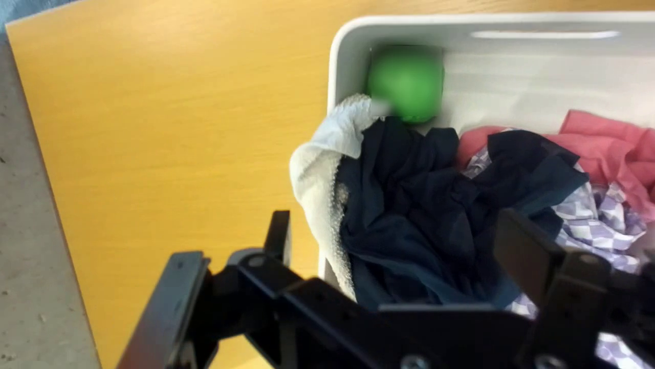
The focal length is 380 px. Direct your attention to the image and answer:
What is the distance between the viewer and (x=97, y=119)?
589 millimetres

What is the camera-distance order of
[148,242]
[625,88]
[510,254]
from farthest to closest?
[148,242] → [625,88] → [510,254]

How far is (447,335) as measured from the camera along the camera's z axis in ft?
0.285

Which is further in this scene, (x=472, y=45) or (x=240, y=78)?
(x=240, y=78)

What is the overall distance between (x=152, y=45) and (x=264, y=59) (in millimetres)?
177

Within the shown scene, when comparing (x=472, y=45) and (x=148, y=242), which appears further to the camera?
(x=148, y=242)

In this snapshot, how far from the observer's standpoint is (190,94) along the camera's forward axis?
524 mm

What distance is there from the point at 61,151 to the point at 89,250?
174 mm

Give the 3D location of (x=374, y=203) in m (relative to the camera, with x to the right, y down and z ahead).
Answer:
(0.038, 0.015, 0.304)

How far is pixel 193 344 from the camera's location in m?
0.088

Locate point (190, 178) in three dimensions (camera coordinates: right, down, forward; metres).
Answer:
(-0.203, -0.010, 0.555)

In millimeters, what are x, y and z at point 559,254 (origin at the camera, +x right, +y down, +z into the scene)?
(77, 23, 125)

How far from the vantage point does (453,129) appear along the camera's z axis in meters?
0.358

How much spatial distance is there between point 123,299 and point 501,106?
66.1cm

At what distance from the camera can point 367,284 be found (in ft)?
1.148

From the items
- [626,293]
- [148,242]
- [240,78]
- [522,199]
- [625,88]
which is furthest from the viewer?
[148,242]

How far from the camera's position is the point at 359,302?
1.198ft

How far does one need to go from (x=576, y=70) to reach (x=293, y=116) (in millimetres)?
310

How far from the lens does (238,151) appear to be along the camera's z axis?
1.703ft

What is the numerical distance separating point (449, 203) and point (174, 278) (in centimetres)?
28.1

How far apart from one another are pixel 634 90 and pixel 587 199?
123mm

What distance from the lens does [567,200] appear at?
0.333 meters

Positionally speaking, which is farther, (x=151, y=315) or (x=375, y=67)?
(x=375, y=67)
